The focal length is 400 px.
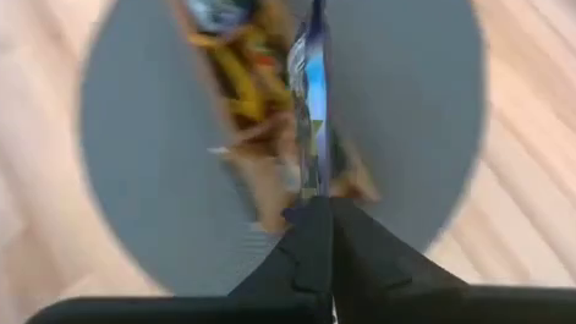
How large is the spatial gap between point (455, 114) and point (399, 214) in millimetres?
87

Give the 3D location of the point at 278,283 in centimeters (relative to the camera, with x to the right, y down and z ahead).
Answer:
(-0.1, 1.9, 6.2)

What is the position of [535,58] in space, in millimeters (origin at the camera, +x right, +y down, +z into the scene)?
(181, -76, 284)

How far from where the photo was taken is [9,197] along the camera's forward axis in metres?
0.408

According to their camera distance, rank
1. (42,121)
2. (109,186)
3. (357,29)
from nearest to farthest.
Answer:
(357,29)
(109,186)
(42,121)

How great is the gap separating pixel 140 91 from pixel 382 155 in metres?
0.230

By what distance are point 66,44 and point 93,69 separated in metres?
0.046

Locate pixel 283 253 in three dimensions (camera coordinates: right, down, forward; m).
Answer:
(-0.001, 0.016, 0.072)

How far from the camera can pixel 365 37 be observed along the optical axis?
316 mm

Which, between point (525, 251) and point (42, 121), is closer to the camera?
point (525, 251)

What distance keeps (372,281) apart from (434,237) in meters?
0.251

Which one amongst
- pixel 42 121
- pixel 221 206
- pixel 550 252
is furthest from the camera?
pixel 42 121

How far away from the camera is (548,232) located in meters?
0.277

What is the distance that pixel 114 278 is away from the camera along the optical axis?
369 mm

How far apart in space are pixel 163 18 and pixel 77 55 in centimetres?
10.2

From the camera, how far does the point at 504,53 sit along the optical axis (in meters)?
0.290

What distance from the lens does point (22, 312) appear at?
396 mm

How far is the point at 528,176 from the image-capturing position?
0.924ft

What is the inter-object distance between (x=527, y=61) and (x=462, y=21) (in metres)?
0.056

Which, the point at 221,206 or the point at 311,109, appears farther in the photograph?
the point at 221,206

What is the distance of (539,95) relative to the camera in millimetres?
282

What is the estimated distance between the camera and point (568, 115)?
0.908 feet

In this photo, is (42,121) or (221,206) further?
(42,121)
